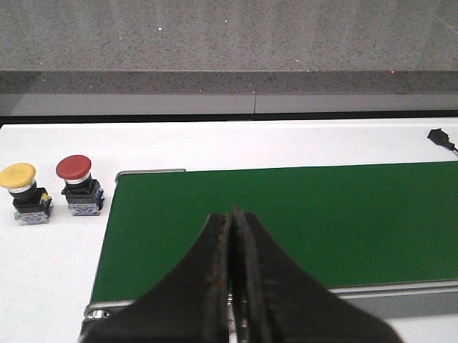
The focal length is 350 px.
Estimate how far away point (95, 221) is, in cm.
44.3
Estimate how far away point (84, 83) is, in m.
0.539
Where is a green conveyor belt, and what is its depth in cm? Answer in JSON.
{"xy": [355, 224], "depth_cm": 35.7}
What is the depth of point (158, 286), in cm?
7.1
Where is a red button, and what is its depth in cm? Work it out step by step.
Pixel: (74, 167)
Endpoints: (56, 167), (90, 167)
Apparent span = 90 - 56 = 34 px
Actual span: about 3.7 cm
Distance from the camera = focal length * actual span / apparent span = 350 * 3.7 / 34 = 38.1 cm
